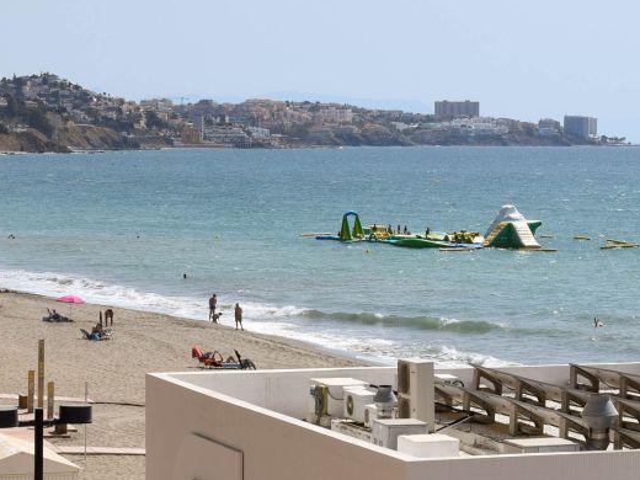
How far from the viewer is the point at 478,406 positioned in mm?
23805

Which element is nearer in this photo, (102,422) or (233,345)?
(102,422)

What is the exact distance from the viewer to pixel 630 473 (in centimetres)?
1796

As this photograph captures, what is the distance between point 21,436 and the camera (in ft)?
127

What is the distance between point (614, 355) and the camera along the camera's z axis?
68012 millimetres

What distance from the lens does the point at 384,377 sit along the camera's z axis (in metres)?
24.6

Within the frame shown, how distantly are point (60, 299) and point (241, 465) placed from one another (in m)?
59.3

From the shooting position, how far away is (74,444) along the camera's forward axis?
38.7 metres

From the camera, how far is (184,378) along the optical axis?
2428cm

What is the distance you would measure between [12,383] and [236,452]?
29583 mm

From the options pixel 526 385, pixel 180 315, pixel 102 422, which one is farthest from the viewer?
pixel 180 315

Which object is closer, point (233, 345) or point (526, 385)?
point (526, 385)

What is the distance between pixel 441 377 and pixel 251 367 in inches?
1206

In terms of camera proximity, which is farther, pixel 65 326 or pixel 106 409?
pixel 65 326

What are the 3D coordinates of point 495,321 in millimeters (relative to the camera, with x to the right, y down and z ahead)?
(7751, 3627, 78007)

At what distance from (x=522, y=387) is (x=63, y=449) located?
15945mm

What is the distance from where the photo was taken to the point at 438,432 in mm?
22086

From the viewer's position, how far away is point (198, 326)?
7321cm

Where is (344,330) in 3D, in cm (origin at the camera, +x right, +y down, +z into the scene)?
(102, 383, 7488)

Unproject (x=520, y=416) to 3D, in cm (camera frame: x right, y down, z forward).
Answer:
(259, 229, 2279)

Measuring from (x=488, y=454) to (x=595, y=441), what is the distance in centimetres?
165

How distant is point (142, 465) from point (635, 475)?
19813 millimetres

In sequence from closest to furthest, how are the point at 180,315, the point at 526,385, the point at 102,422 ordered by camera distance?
1. the point at 526,385
2. the point at 102,422
3. the point at 180,315
